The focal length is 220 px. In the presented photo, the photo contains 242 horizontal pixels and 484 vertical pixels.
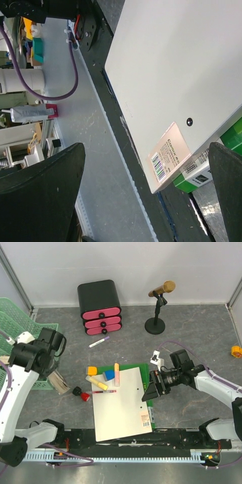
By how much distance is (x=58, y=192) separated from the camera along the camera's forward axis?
0.360 ft

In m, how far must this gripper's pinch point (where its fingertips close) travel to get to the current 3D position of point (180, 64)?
0.102

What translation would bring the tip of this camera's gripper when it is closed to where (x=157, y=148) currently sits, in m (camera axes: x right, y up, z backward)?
(0.025, -0.014, -0.098)

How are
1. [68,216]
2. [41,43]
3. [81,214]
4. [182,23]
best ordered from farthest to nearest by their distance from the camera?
[41,43]
[81,214]
[182,23]
[68,216]

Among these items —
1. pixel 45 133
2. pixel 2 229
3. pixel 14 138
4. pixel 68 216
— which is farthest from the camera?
pixel 14 138

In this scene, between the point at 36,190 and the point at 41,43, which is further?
the point at 41,43

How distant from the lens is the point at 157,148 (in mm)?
248

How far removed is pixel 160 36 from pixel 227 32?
0.092 metres

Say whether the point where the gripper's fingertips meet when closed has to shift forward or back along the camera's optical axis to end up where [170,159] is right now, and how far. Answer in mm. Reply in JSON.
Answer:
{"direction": "forward", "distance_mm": 78}

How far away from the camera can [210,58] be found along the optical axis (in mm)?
172

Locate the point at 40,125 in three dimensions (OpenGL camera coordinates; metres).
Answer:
(-1.112, -0.060, -3.225)

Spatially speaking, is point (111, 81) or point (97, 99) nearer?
point (111, 81)

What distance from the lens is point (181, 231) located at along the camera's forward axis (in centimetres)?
27.9

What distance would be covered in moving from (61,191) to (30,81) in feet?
2.584

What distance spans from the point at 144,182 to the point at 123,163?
65mm

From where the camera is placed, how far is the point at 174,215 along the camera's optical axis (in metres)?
0.290

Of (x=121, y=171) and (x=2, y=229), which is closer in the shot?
(x=2, y=229)

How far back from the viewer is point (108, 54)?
1.226 feet

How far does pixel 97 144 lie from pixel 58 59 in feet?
1.003

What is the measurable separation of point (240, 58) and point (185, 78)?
5.9cm

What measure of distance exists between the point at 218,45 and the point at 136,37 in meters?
0.140

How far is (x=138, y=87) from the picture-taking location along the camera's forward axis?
0.928 ft

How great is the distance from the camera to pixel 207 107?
177 millimetres

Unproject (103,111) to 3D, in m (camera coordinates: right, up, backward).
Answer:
(-0.030, 0.019, -0.425)

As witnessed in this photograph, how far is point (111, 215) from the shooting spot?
0.484 m

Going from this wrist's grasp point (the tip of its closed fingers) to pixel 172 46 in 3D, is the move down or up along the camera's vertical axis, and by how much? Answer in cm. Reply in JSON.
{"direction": "up", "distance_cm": 9.3}

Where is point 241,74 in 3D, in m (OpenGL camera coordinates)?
(0.086, 0.033, -0.146)
